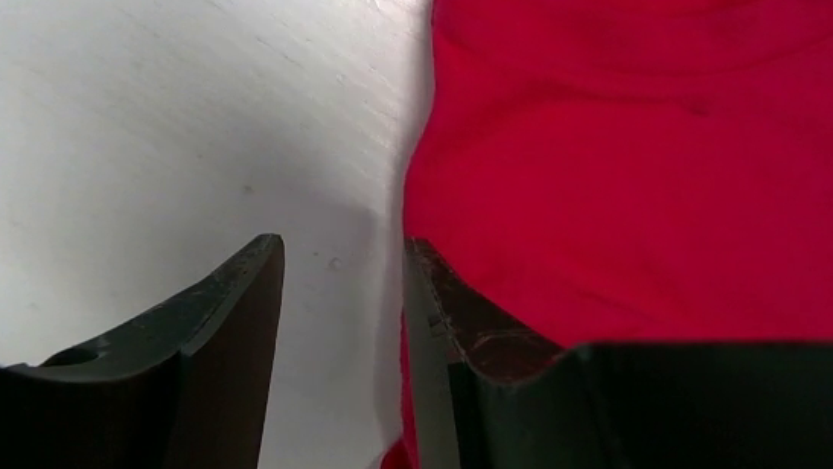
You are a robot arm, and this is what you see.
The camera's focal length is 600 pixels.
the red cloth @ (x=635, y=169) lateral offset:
right by 85 millimeters
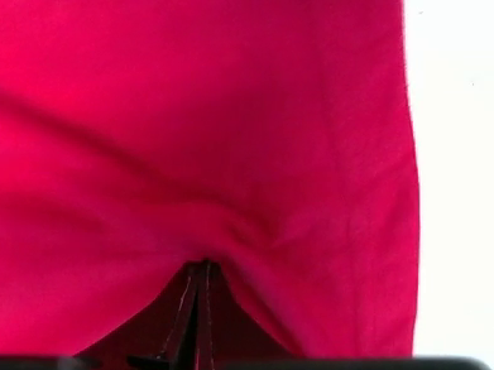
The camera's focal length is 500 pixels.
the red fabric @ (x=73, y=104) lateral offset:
left by 31 millimeters
